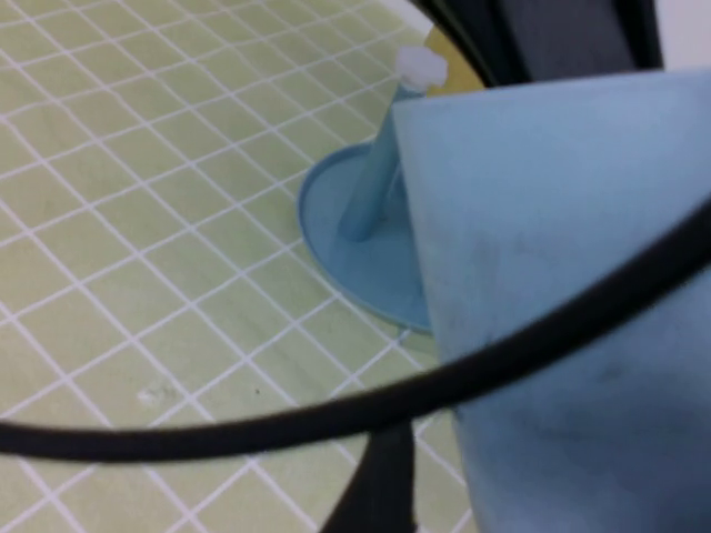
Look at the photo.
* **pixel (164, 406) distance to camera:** 35 cm
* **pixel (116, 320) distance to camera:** 38 cm
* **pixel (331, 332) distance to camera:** 42 cm
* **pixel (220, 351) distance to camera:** 39 cm
